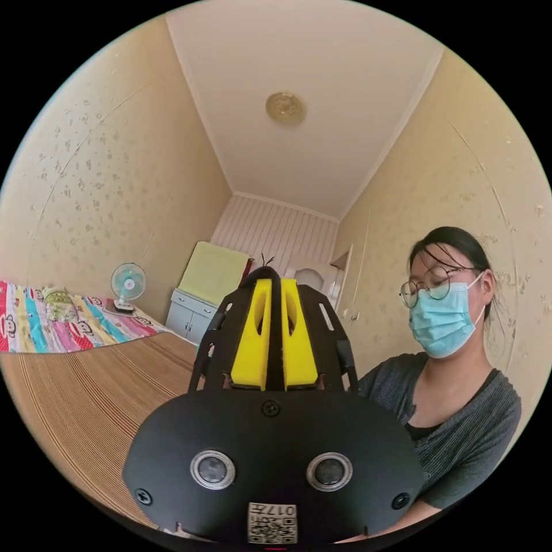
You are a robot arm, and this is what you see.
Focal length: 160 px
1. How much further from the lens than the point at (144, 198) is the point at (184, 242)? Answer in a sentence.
The distance from the camera to the point at (184, 242) minus the distance to the point at (144, 198) comes out to 1.0 meters.
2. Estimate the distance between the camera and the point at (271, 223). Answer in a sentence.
The image puts the point at (271, 223) at a depth of 3.1 meters.
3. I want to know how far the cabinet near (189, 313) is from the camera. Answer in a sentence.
From the viewpoint of this photo, the cabinet near (189, 313) is 2.3 meters away.
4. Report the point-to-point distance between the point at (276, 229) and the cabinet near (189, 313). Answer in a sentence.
In the real scene, the point at (276, 229) and the cabinet near (189, 313) are separated by 2.2 meters, point to point.
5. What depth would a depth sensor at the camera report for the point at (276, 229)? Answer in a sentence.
From the viewpoint of this photo, the point at (276, 229) is 3.1 meters away.
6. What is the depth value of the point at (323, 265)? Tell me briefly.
The point at (323, 265) is at a depth of 2.9 meters.
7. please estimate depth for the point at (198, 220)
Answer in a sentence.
From the lens, the point at (198, 220) is about 2.5 meters away.
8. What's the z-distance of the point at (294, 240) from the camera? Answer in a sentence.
The camera's distance to the point at (294, 240) comes out to 3.0 meters.
